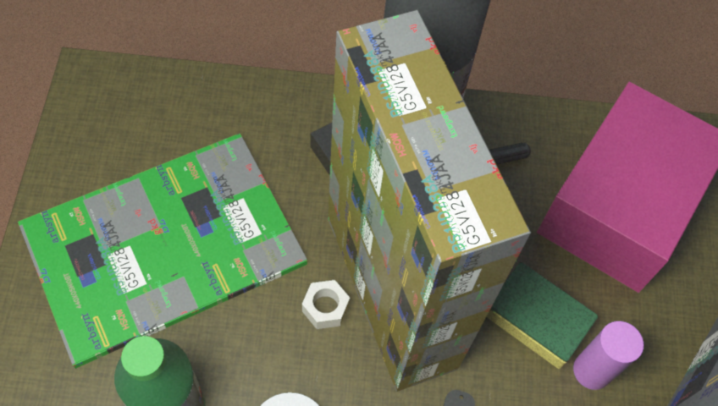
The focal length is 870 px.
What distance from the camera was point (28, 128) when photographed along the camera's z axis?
1855 millimetres

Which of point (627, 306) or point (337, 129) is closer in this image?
point (337, 129)

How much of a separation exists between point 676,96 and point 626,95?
122.4 centimetres

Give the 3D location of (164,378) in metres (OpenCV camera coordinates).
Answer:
(-0.146, 0.132, 0.650)

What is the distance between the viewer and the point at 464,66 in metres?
0.771

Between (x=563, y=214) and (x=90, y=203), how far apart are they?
45.7 cm

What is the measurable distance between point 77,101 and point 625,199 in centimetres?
56.5

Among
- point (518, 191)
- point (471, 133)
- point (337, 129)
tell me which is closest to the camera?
point (471, 133)

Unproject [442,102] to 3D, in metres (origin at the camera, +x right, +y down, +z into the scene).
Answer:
(0.056, -0.067, 0.581)

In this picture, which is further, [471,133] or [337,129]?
[337,129]

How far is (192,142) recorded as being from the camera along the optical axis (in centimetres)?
90.0

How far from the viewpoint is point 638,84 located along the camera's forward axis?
1994mm

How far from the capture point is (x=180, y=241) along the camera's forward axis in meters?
0.835

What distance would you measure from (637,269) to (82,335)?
0.518 meters

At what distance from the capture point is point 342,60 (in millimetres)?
614

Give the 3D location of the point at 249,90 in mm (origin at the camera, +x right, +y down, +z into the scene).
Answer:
(-118, -122, 933)

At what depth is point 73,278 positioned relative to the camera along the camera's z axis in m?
0.812

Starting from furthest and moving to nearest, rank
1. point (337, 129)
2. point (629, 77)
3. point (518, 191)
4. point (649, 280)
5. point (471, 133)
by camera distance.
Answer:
1. point (629, 77)
2. point (518, 191)
3. point (649, 280)
4. point (337, 129)
5. point (471, 133)

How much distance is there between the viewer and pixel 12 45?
6.406ft

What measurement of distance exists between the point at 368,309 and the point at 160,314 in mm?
192

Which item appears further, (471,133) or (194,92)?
(194,92)

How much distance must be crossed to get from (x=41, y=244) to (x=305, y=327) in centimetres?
26.4

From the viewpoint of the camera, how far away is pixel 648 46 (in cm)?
204.7
